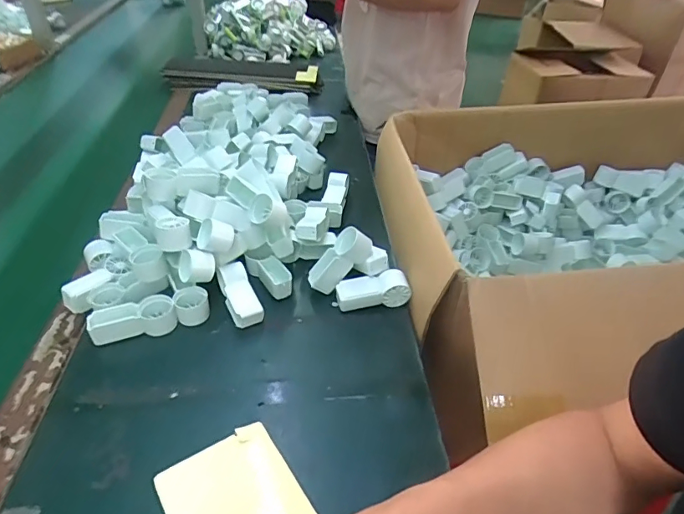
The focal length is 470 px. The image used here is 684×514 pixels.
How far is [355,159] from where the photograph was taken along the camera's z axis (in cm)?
106.7

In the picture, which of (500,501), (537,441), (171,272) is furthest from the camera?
(171,272)

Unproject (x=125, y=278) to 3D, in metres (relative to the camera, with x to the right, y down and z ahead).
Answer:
(-0.268, 0.026, 0.582)

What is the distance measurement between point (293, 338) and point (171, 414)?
15.3cm

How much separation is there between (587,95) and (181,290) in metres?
2.630

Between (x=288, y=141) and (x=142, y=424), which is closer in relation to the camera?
(x=142, y=424)

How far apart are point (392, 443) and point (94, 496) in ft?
0.895

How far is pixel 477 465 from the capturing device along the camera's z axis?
34.3 centimetres

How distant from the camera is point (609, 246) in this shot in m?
0.910

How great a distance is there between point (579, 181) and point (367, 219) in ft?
1.498

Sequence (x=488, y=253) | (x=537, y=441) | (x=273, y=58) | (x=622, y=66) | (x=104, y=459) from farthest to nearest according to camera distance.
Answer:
(x=622, y=66) > (x=273, y=58) > (x=488, y=253) > (x=104, y=459) > (x=537, y=441)

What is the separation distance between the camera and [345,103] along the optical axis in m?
1.160

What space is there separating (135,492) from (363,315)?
0.306 m

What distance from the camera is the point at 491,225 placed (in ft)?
2.858

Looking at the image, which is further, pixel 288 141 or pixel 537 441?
pixel 288 141

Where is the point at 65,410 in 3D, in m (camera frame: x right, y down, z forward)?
(-0.280, 0.155, 0.477)

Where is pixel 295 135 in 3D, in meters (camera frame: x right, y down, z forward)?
(-0.087, -0.227, 0.880)

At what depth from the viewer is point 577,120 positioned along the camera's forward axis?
0.818 metres

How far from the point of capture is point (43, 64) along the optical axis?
4.523 ft

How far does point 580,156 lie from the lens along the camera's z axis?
907 millimetres

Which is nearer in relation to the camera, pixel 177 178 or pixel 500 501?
pixel 500 501

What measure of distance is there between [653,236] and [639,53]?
5.641ft

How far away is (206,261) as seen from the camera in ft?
1.887
